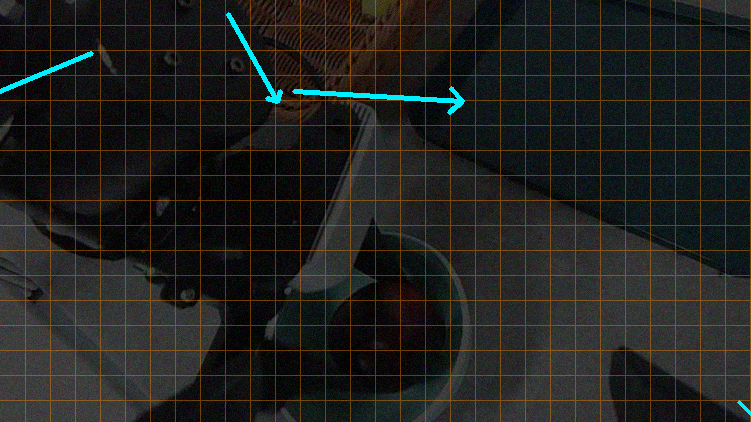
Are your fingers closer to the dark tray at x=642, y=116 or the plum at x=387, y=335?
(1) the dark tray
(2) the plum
2
